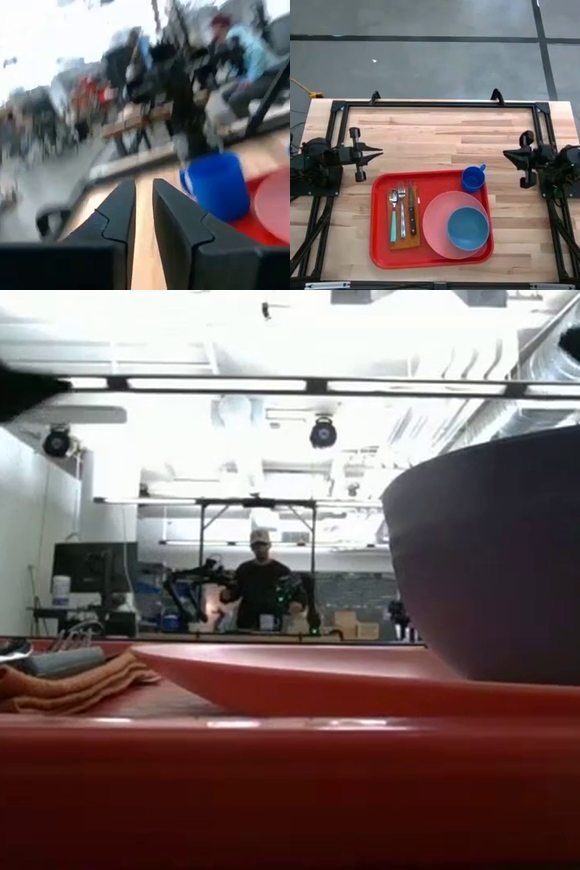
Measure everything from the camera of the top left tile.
- what's the forward distance to the cup at pixel column 217, row 185 from the fingertips along the tool axis
Use a full sentence.
- Along the tool axis, the cup at pixel column 217, row 185 sits beyond the tool tip by 0.262 meters.
- is the cup at pixel column 217, row 185 left of the jaws
True or false?
- False
